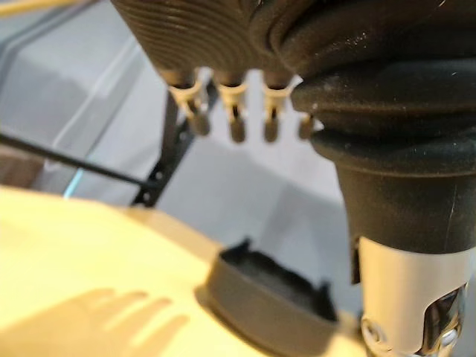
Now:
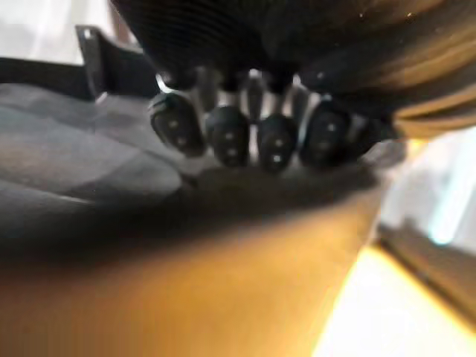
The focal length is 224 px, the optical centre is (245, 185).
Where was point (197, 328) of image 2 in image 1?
out of view
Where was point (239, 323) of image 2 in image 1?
out of view
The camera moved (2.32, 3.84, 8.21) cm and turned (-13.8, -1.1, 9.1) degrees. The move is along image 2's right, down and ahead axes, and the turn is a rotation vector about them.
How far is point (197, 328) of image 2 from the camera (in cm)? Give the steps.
Same point in image 1: out of view, so can't triangulate
Estimated depth: about 7.7 cm
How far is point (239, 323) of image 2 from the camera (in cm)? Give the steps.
Same point in image 1: out of view, so can't triangulate
Estimated depth: about 8.2 cm
